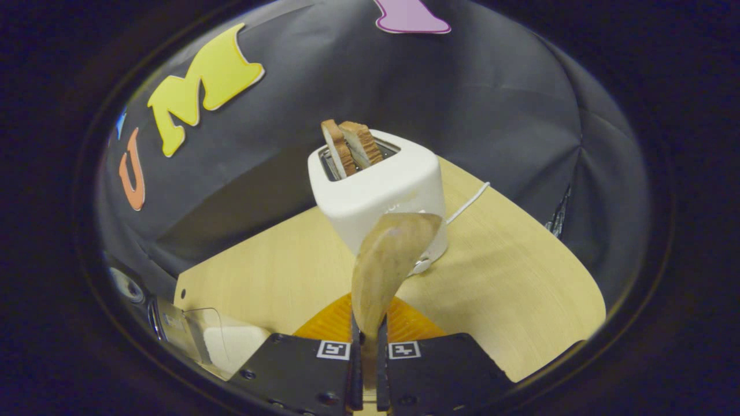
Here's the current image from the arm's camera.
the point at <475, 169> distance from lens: 41.9 cm
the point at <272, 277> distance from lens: 30.8 cm
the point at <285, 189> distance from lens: 37.9 cm
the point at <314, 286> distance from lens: 26.8 cm
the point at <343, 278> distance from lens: 26.6 cm
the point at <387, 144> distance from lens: 20.9 cm
